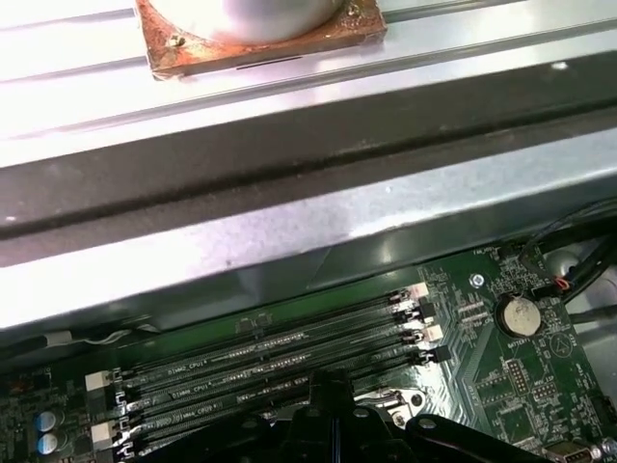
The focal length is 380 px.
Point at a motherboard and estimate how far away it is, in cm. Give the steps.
Pixel: (459, 338)
Edges: (82, 354), (584, 354)
Size in the image = 584 - 82 = 502 px
Actual size ≈ 25.5 cm
Distance from the camera = focal length · actual size / size in the image = 380 · 25.5 / 502 = 19.3 cm
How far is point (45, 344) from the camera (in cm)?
13.5
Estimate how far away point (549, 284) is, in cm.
20.8
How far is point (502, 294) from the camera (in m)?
0.206
